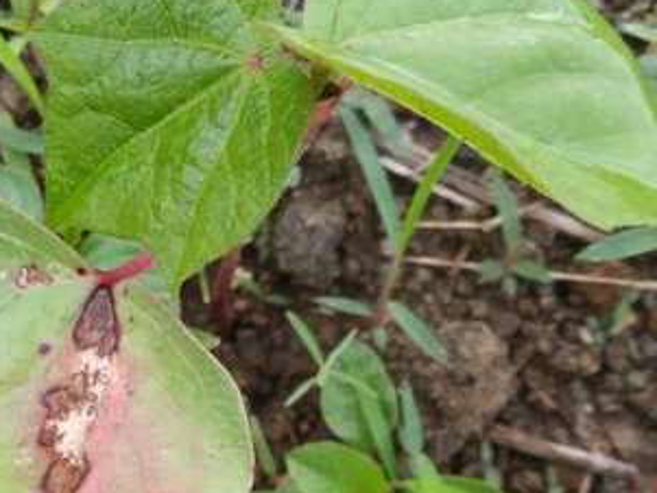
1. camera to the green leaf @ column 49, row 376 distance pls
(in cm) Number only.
22.7
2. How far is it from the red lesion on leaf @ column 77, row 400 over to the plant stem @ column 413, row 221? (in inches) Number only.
2.5
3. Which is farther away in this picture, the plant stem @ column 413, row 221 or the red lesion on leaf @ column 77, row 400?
plant stem
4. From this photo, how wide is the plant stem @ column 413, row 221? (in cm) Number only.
0.2
